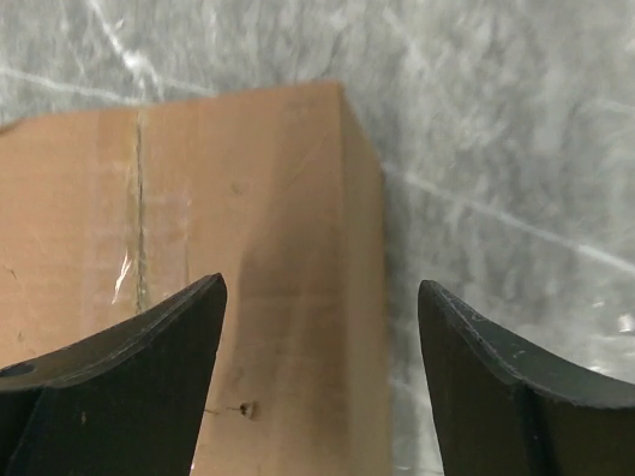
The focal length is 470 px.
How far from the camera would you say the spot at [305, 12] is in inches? 11.3
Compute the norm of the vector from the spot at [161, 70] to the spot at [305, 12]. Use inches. 4.0
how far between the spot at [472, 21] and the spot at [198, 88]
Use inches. 6.7
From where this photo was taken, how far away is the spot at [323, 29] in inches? 11.2
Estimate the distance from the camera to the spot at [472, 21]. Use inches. 10.2
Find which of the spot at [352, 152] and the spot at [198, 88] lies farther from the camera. spot at [198, 88]
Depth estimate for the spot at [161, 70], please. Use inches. 12.2
